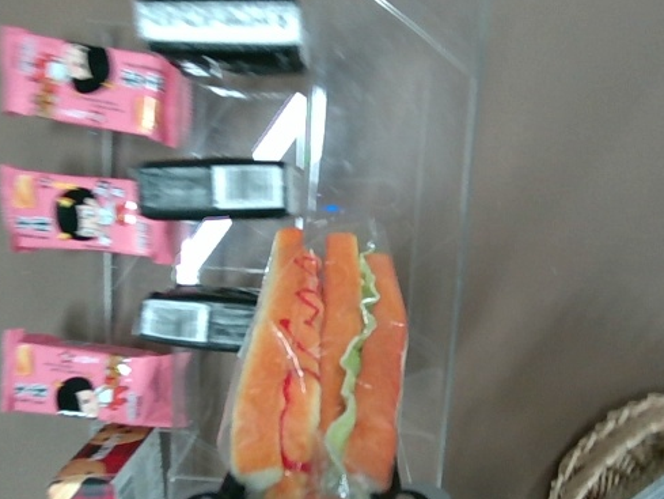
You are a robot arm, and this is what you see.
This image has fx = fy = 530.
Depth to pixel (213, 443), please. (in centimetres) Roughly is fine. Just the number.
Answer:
41
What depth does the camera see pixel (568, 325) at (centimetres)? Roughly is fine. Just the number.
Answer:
39
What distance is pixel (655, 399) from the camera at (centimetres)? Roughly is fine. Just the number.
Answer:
37
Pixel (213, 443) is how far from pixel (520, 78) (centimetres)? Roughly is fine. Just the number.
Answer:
36
